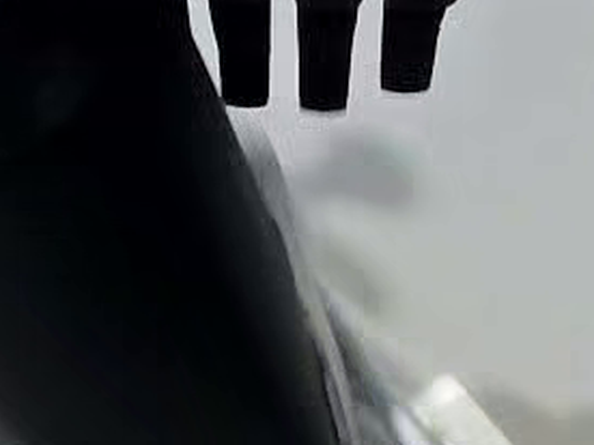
### How far off is the spot at [285, 385] from whoever took this picture?
Approximately 11.1 centimetres.

### is the spot at [270, 325] closer than 5 centimetres to the camera
No.

### What's the spatial distance between the spot at [196, 69] and the spot at [285, 385]?
Approximately 5.7 centimetres.

### What distance separates the spot at [7, 383] from the camera?
Approximately 9.5 centimetres.

